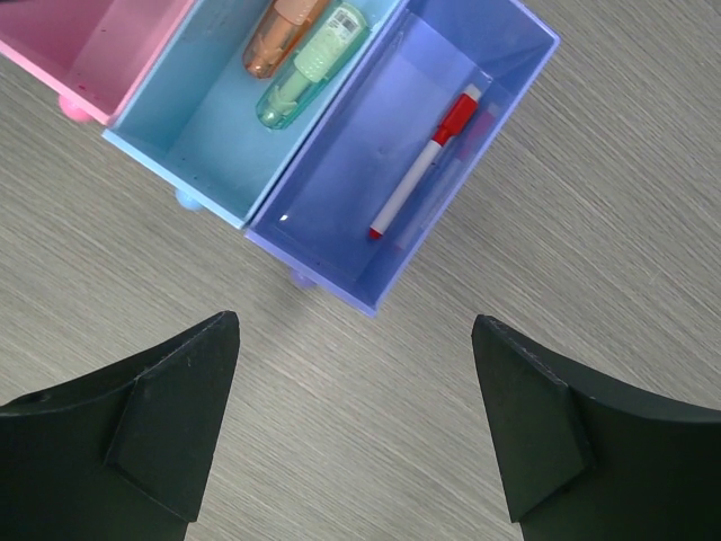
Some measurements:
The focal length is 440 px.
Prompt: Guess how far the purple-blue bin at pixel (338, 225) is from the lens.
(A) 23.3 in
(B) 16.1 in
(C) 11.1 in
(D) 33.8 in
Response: (C) 11.1 in

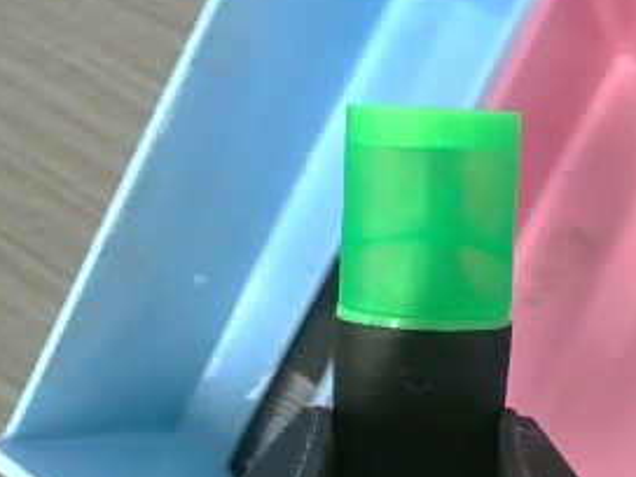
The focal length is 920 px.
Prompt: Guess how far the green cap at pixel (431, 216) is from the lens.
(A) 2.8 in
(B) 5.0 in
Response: (B) 5.0 in

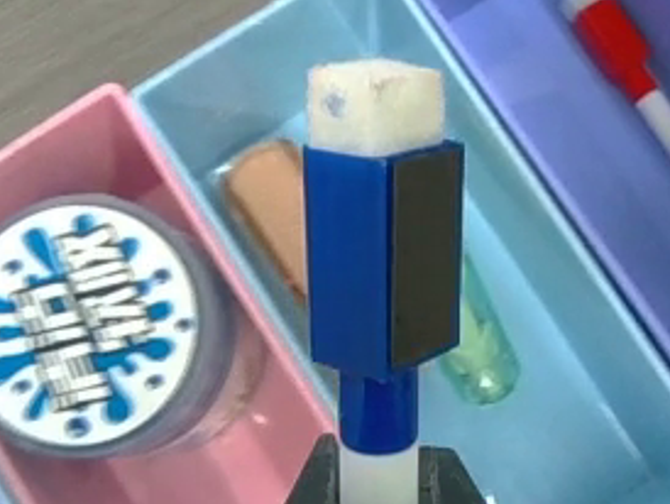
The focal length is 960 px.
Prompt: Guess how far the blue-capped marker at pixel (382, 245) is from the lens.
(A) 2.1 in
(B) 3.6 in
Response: (B) 3.6 in

